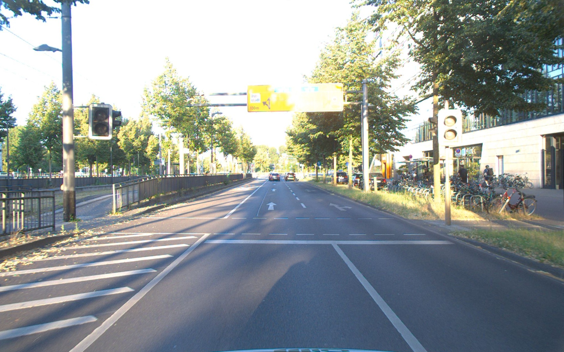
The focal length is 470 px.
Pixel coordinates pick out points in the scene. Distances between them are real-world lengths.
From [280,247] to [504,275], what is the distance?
430cm

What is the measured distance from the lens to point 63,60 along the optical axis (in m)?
13.8

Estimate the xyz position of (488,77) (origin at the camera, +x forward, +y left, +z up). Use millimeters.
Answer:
(17783, -7558, 3442)

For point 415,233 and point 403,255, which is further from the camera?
point 415,233

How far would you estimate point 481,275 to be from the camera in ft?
23.4

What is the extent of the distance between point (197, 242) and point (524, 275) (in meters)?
6.28

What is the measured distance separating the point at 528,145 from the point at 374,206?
67.3 ft

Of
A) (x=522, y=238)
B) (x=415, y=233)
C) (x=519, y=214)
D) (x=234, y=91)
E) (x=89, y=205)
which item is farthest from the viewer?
(x=234, y=91)

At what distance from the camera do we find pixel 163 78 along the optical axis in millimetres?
26095

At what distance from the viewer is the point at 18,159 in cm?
5655

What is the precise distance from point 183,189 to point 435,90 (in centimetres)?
1587

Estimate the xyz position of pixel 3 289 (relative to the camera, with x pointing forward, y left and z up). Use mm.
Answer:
(6093, 3642, -1430)

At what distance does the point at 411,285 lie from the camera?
6546 millimetres

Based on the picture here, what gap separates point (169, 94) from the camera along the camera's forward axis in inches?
1079

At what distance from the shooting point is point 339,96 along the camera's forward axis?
31689 mm

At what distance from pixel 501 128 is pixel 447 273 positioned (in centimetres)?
3601

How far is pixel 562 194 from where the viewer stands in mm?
25805

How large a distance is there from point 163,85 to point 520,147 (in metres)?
27.0

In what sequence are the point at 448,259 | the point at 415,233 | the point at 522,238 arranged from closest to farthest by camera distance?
the point at 448,259, the point at 522,238, the point at 415,233

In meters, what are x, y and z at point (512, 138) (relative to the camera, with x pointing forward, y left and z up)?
(37.69, -17.96, 2.61)

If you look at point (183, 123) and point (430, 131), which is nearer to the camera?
point (430, 131)

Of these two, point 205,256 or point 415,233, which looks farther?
point 415,233

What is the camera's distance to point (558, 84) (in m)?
16.3
